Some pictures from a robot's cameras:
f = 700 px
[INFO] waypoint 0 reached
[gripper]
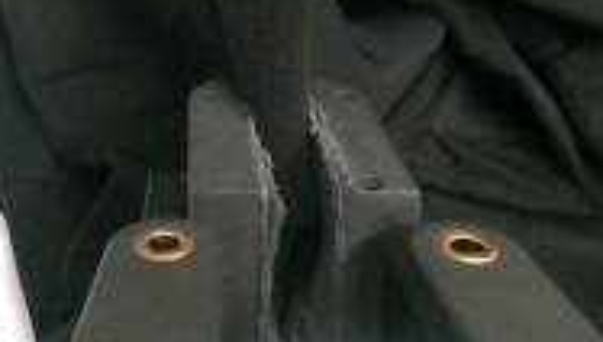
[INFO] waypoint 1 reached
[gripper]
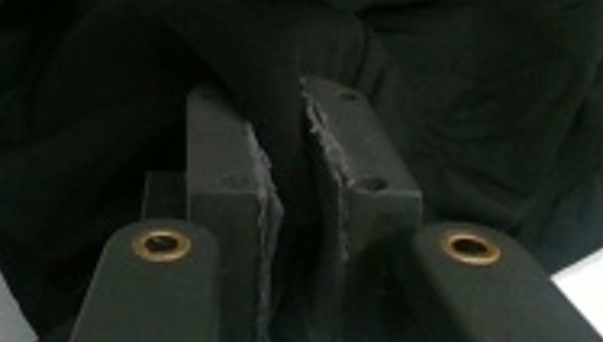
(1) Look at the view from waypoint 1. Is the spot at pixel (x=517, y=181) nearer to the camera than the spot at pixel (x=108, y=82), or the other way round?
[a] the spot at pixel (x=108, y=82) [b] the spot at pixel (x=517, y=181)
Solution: a
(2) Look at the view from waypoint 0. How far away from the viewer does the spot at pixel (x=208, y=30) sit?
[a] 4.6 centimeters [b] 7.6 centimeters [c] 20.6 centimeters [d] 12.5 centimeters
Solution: d
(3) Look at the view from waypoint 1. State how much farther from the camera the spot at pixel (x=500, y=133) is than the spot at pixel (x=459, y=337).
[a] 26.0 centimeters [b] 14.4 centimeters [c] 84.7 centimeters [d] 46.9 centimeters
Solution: b
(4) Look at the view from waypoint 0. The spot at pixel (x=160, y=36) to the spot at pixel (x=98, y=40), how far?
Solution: 1.4 centimeters
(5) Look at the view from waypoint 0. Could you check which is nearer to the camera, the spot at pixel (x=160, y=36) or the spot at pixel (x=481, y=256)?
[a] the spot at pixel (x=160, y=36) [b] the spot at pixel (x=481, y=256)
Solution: b
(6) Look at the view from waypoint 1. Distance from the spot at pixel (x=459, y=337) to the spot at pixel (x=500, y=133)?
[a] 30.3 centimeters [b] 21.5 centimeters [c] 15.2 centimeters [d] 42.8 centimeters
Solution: c
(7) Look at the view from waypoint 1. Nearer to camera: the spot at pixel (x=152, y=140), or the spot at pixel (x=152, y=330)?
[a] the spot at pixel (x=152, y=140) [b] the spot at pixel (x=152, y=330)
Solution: b
